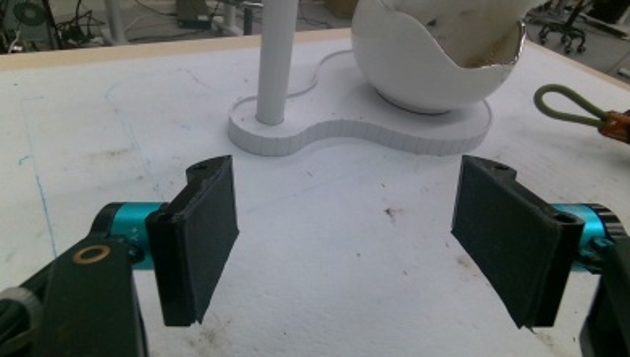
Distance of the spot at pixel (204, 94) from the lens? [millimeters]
Approximately 291 millimeters
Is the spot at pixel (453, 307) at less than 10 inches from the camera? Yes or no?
Yes
